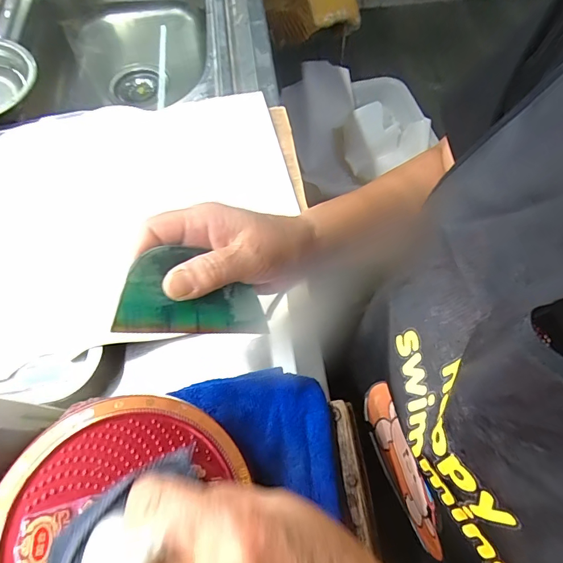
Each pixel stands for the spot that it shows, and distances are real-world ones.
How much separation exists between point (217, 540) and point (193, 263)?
14.6cm

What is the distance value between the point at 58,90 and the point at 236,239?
81.1 centimetres

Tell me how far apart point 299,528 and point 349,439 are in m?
0.125

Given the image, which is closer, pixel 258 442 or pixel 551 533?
pixel 551 533

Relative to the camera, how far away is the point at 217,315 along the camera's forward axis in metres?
0.253

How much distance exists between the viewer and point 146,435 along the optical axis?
222 millimetres

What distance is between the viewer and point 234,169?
2.225 feet

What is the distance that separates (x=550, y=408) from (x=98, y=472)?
0.209m

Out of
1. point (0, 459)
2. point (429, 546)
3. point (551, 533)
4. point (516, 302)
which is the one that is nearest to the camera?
point (551, 533)

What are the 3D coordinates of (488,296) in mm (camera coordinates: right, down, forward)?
(115, 8, 222)

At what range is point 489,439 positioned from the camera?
17.2 cm

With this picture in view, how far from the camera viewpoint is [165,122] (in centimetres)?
52.9

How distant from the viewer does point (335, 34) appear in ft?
3.658

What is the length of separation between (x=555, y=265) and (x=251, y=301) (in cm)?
17.1

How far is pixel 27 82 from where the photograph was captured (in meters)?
0.534

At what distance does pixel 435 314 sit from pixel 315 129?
3.521 ft

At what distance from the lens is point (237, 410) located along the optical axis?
0.277 metres

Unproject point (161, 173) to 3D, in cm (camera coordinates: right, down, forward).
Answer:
(-18.7, -16.9, 62.5)

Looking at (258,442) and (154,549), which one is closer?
(154,549)

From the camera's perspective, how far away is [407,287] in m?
0.278

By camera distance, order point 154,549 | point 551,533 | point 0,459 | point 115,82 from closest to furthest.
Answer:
1. point 154,549
2. point 551,533
3. point 0,459
4. point 115,82

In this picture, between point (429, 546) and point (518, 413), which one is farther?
point (429, 546)

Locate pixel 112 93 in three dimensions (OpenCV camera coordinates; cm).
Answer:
(-28.2, -31.3, 66.8)
